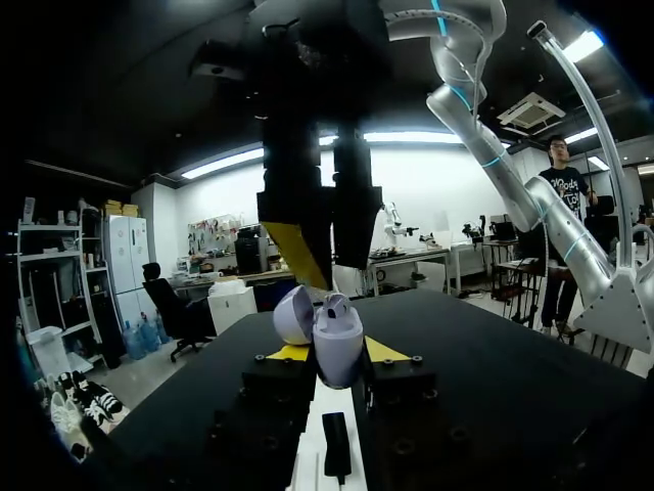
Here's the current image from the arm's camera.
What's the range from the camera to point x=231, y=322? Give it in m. 2.011 m
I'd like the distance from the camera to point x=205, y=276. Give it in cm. 268.6 cm
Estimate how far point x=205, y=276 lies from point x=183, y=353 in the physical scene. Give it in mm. 1202 mm
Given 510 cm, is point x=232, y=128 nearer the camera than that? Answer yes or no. Yes
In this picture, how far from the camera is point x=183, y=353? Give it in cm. 184.0 cm
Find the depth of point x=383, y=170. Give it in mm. 3117 mm
